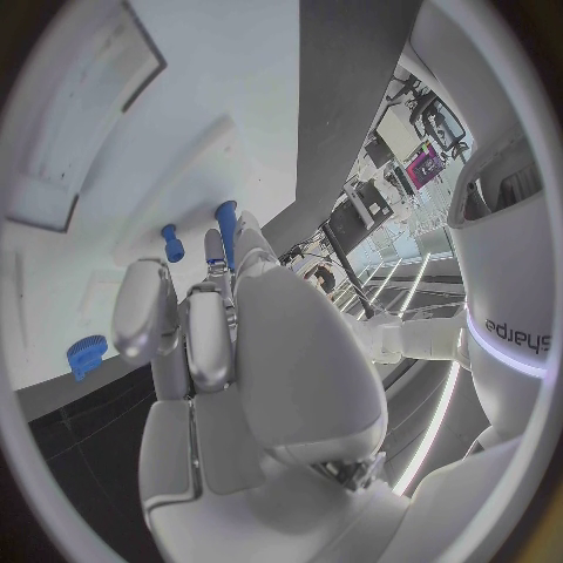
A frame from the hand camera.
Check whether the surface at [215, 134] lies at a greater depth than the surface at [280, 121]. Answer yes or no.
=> No
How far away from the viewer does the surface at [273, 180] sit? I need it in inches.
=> About 5.7 inches
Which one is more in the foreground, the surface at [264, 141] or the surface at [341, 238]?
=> The surface at [264, 141]
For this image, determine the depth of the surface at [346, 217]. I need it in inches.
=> About 44.9 inches
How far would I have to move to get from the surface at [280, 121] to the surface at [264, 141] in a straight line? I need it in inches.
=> About 0.6 inches
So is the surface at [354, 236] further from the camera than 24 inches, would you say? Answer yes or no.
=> Yes
